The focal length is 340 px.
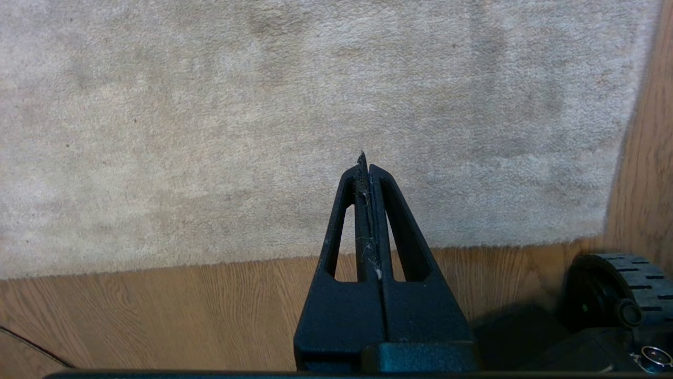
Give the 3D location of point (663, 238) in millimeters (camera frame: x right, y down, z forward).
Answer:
(475, 62, 482)

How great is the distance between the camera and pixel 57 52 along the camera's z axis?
1.401ft

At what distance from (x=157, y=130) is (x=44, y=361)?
0.579 m

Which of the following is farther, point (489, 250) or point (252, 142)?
point (489, 250)

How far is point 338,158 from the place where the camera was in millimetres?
457

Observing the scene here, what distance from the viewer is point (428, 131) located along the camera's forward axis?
43.6 cm

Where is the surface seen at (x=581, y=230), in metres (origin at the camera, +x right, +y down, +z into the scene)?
(0.344, 0.048, 0.465)

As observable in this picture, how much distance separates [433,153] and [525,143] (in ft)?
0.382

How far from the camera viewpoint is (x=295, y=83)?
0.424 metres

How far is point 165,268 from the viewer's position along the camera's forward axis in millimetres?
561

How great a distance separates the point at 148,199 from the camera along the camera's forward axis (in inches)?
19.81

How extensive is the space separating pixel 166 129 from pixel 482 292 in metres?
0.529

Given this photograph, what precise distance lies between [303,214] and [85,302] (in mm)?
447

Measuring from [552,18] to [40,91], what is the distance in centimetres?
64.3

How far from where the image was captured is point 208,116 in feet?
1.466

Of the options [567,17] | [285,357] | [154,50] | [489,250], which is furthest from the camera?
[285,357]

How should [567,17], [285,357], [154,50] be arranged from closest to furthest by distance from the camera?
[567,17]
[154,50]
[285,357]

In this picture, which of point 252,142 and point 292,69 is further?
point 252,142

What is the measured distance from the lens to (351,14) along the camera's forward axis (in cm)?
39.1

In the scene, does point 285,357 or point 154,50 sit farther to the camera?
point 285,357

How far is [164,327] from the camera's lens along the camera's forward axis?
0.616m

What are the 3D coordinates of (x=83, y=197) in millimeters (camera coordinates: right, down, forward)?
(-377, 2, 510)

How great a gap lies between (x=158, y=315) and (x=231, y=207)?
0.914ft
